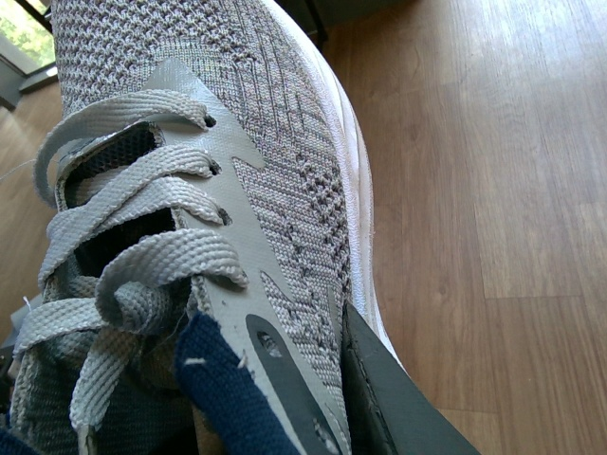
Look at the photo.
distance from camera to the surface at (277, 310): 7.2 cm
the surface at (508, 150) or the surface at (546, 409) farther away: The surface at (508, 150)
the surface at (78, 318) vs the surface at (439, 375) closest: The surface at (78, 318)
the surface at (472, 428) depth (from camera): 45.5 cm
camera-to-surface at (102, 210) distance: 7.6 cm
